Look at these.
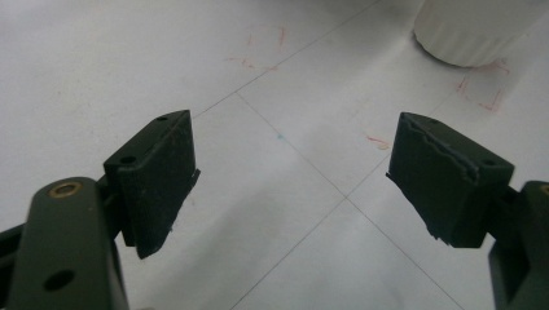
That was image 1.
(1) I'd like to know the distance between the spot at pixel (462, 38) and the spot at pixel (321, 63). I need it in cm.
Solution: Looks like 9 cm.
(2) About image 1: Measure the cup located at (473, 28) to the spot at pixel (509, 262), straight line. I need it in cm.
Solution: Close to 16 cm.
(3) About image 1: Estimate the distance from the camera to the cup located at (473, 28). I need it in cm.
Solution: The depth is 17 cm.
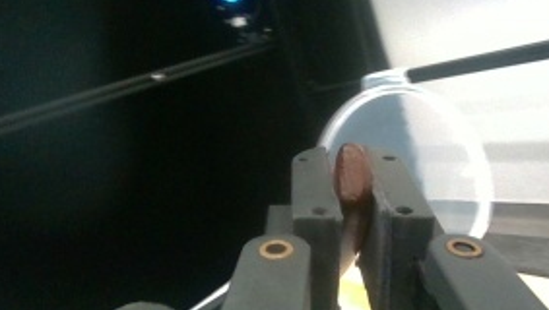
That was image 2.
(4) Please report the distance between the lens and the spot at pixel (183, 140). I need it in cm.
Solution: The depth is 132 cm.
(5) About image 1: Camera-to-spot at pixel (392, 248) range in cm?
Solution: It's about 14 cm away.
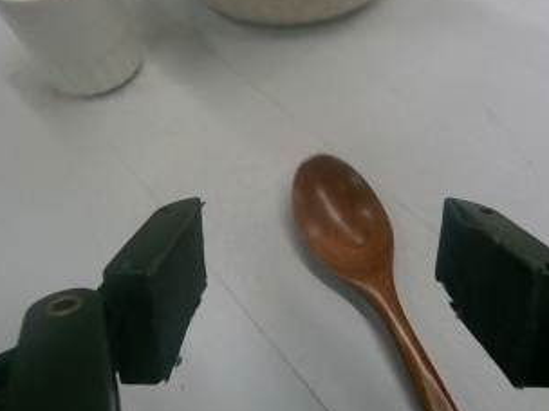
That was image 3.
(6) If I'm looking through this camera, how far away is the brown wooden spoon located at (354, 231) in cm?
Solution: About 17 cm.
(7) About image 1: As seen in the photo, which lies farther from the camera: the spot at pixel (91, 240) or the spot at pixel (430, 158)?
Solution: The farther one is the spot at pixel (430, 158).
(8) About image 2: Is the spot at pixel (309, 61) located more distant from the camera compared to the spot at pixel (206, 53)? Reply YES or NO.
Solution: YES
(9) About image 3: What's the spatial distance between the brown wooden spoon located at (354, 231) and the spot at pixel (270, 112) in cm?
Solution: Roughly 10 cm in a straight line.
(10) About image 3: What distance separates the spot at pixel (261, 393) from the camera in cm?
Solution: Its depth is about 16 cm.
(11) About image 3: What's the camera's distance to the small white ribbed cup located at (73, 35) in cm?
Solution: Maybe 21 cm.
